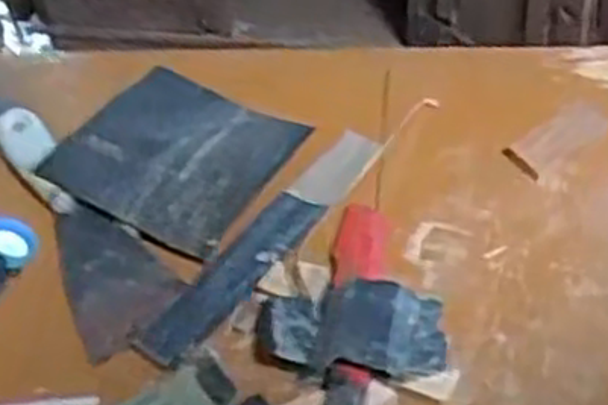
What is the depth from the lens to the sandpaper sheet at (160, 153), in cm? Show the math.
Edges: (41, 173), (313, 129)
Actual size parallel to the image plane ≈ 18.7 cm
Size in the image = √((313 - 41)² + (173 - 129)²) = 276 px
Focal length ≈ 1060 px
Distance = focal length × actual size / size in the image = 1060 × 18.7 / 276 = 71.8 cm
